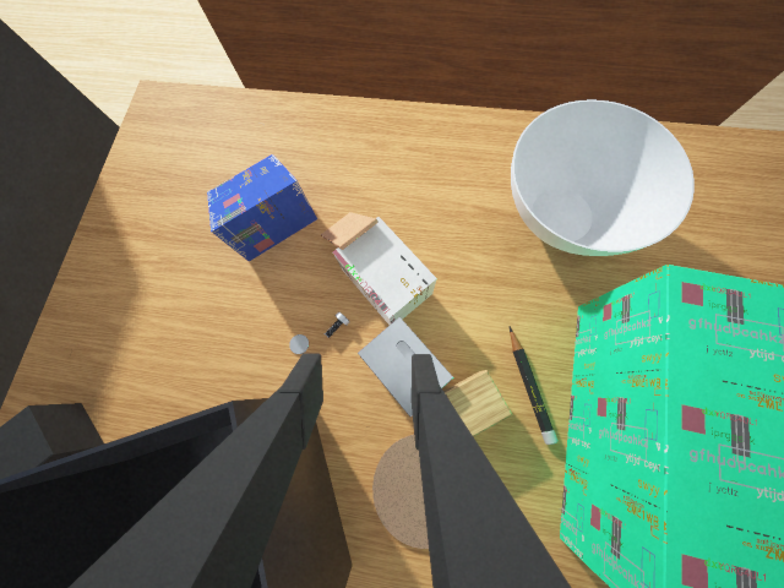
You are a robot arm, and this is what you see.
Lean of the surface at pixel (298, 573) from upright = 0 degrees
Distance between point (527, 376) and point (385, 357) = 13.1 centimeters
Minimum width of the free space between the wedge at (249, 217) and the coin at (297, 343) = 9.6 centimeters
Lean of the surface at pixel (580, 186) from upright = 42 degrees
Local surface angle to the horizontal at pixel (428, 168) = 0 degrees
